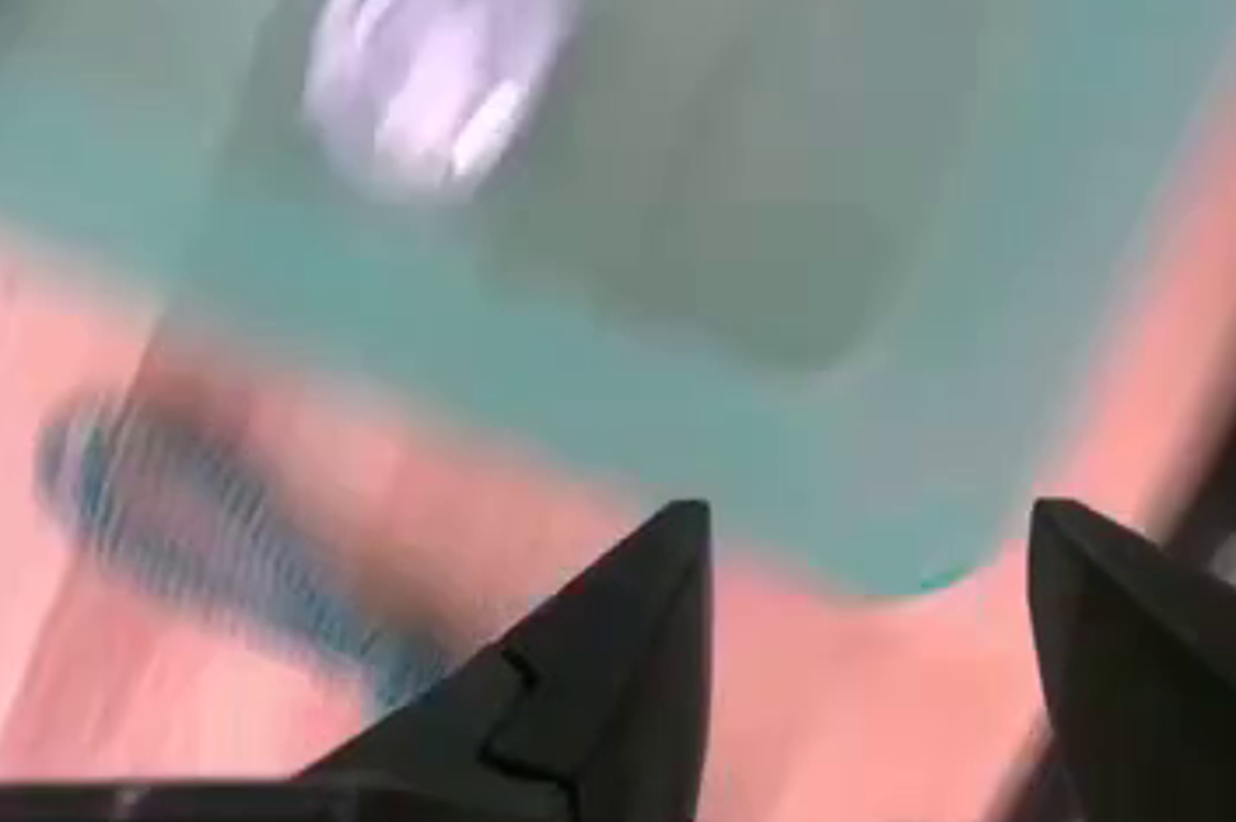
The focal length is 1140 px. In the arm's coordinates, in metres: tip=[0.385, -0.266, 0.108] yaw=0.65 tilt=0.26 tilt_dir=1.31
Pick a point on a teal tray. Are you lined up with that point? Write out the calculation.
Teal tray: at (765, 295)
Spot straight below the gripper: (722, 364)
Offset right in the image ≈ 0.007 m
Offset up in the image ≈ 0.011 m
Image right, in the arm's axes = (cos(yaw), sin(yaw)) = (cos(0.65), sin(0.65)) = (0.796, 0.605)
Image up, in the arm's axes = (-sin(yaw), cos(yaw)) = (-0.605, 0.796)
Move = offset right · image right + offset up · image up = 0.007 · (0.796, 0.605) + 0.011 · (-0.605, 0.796) = (-0.001, 0.013) m
Goal = tip + move = (0.385, -0.266) + (-0.001, 0.013) = (0.384, -0.253) m
Distance to move = √((-0.001)² + 0.013²) = 0.013 m
Lined up (within 0.02 m)? 0.013 < 0.02, so yes
